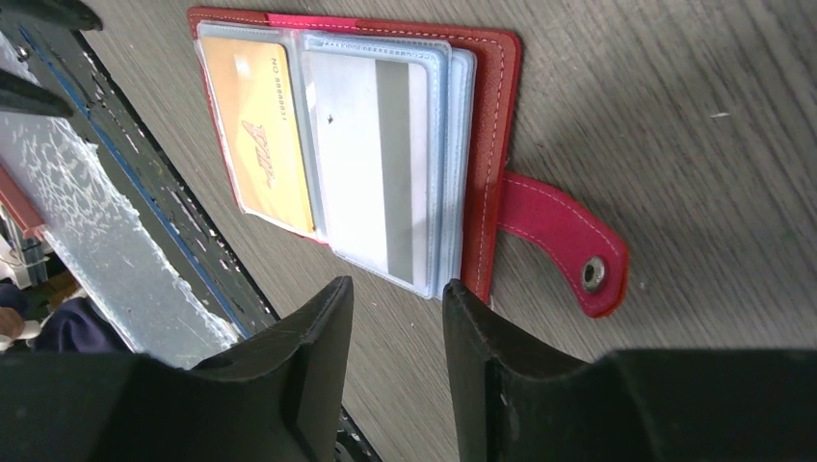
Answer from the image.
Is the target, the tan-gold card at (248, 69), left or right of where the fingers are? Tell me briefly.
From what I can see, left.

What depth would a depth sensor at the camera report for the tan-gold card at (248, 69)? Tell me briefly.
Looks like 17.0 cm.

